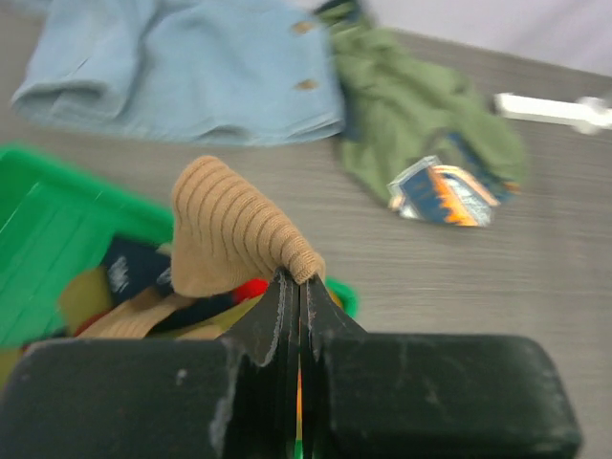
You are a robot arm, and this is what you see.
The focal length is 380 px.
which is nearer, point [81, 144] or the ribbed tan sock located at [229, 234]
the ribbed tan sock located at [229, 234]
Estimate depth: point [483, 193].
around 0.477 metres
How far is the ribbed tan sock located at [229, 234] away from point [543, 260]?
around 0.533 metres
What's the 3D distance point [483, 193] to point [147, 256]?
around 0.405 metres
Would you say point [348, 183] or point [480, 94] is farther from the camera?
point [480, 94]
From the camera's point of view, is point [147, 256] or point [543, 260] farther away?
point [543, 260]
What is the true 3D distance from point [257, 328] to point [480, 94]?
around 0.637 metres
